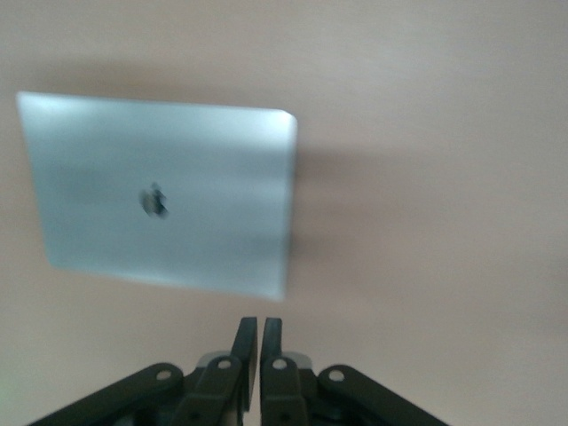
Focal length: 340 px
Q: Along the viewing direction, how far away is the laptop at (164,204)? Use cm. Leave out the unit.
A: 39.0
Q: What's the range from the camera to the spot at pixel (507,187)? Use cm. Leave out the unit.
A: 34.4
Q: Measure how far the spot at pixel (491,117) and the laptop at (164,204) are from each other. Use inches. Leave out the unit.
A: 13.8
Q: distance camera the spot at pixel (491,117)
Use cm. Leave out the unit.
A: 32.6
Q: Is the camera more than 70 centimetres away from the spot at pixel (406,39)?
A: no
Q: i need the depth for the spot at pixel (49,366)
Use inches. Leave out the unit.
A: 19.7
